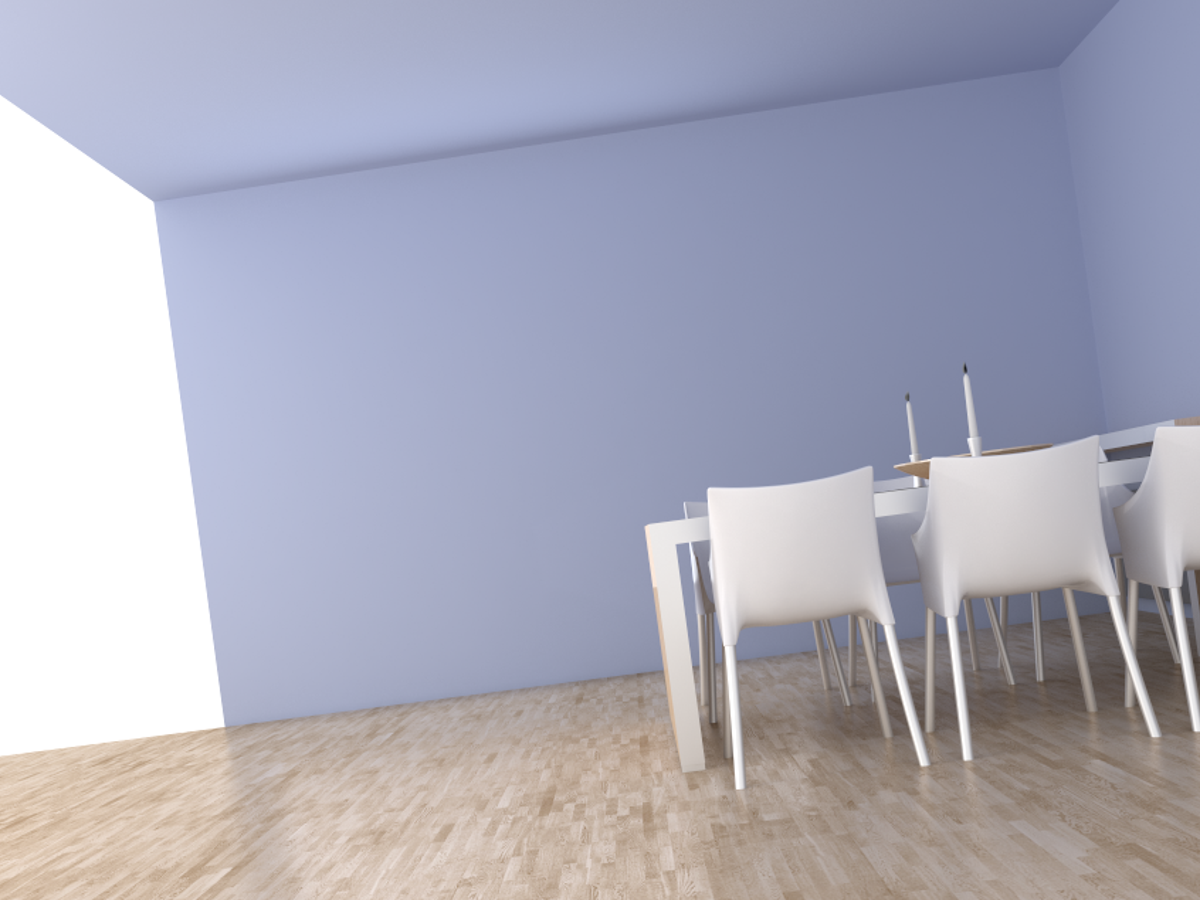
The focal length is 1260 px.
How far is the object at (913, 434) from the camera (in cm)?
442.3
